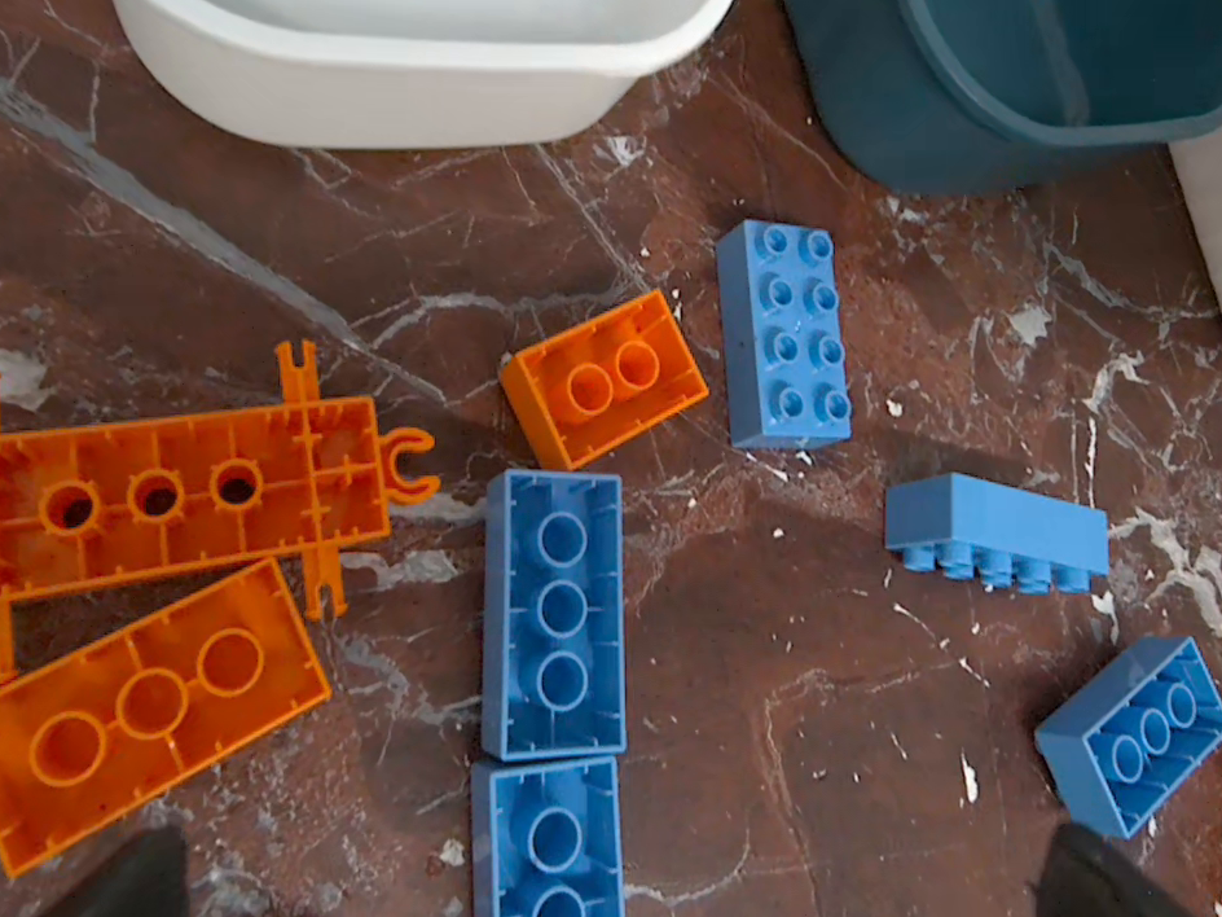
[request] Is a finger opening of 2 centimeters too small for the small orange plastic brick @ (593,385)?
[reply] Yep
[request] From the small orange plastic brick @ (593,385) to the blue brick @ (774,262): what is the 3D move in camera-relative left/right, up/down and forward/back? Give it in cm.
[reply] right: 5.6, up: 3.6, forward: 3.3
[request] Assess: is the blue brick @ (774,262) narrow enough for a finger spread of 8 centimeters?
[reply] Yep
